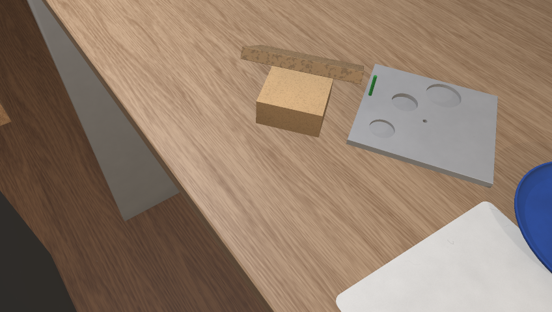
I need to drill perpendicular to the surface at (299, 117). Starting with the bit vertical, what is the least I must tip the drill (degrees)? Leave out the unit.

90

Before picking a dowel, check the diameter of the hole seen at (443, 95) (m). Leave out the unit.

0.049

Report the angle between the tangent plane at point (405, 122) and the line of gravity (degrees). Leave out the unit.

90

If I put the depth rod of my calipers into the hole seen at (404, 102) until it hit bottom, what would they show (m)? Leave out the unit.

0.006

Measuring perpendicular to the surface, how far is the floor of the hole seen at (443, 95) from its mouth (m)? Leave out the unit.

0.005

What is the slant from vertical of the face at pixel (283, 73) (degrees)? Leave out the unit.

90

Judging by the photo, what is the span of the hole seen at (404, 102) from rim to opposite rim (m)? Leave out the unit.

0.036

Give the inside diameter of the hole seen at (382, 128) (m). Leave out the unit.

0.033

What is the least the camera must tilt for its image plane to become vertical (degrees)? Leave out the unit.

50

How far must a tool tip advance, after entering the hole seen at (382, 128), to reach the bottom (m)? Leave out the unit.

0.004

